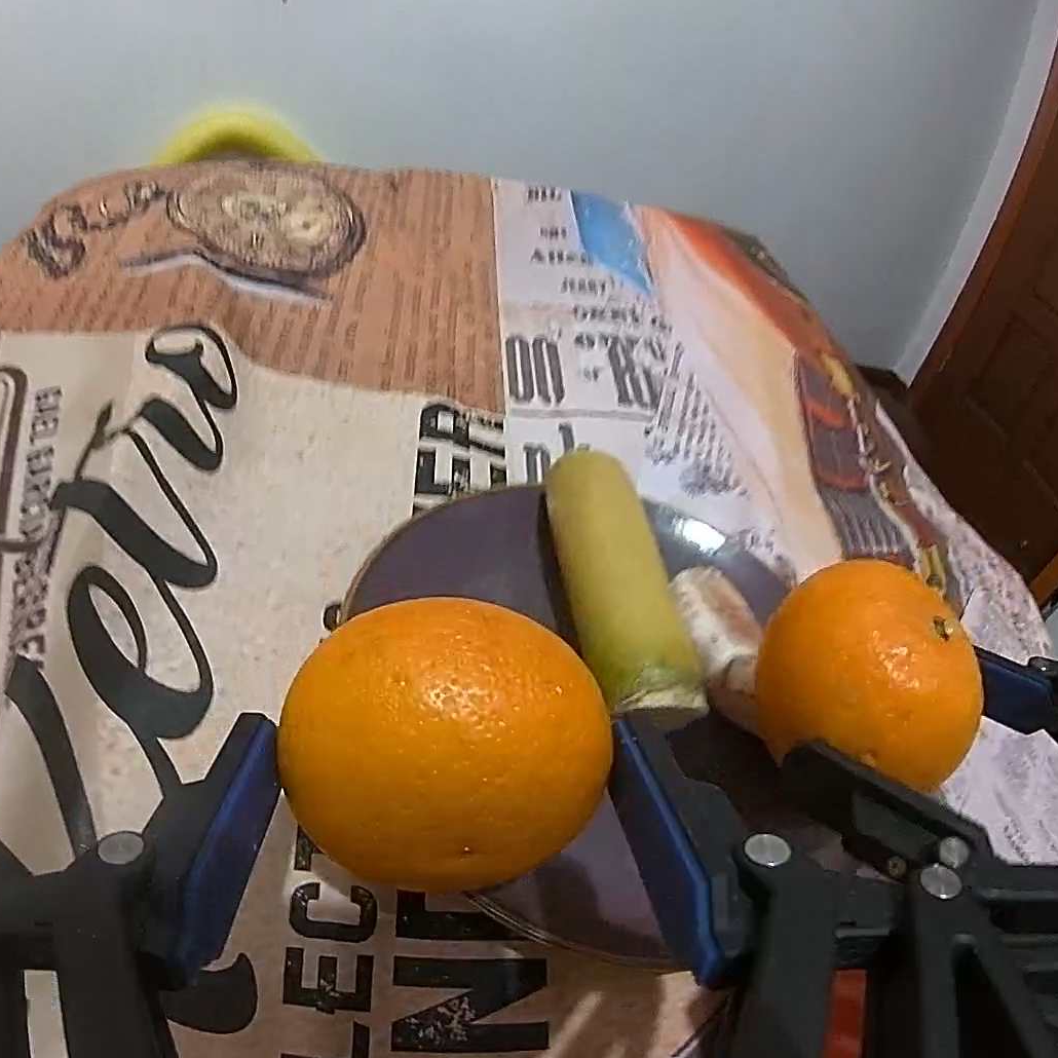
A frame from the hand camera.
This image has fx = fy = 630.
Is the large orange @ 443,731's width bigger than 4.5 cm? yes
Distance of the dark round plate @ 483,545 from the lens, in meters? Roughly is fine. 0.23 m
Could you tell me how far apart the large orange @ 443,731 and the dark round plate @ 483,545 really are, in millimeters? 138 mm
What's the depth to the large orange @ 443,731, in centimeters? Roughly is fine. 10 cm
